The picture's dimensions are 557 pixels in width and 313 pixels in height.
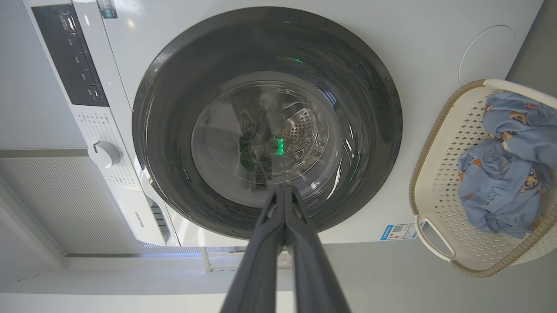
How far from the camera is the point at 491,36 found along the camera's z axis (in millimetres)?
325

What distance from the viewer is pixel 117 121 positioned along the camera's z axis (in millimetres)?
385

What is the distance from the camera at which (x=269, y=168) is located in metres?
0.495

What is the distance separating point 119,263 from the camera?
1703 mm

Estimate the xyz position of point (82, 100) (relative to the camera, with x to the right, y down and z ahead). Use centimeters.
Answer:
(-34.2, -9.9, 36.6)

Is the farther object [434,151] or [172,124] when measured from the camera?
[434,151]

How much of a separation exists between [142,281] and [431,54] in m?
2.097

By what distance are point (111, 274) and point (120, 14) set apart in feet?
6.866

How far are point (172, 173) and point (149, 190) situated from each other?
11.1 cm

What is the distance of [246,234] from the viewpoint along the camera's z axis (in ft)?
1.677

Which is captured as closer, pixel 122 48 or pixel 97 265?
pixel 122 48

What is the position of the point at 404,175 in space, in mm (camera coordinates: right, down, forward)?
(279, 42, 477)

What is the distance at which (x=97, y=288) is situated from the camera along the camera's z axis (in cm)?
155.9

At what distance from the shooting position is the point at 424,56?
1.111 ft

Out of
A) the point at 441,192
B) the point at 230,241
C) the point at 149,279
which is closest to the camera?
the point at 441,192

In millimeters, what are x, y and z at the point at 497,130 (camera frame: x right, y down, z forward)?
(343, -42, 326)

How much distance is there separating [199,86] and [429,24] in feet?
1.167

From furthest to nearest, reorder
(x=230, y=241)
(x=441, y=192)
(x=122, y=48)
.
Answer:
(x=230, y=241), (x=441, y=192), (x=122, y=48)

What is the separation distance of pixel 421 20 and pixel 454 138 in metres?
0.230

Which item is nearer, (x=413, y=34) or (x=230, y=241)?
(x=413, y=34)

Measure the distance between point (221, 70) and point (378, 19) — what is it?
0.239m

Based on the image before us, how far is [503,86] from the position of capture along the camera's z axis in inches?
10.82

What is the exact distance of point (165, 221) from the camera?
533 millimetres
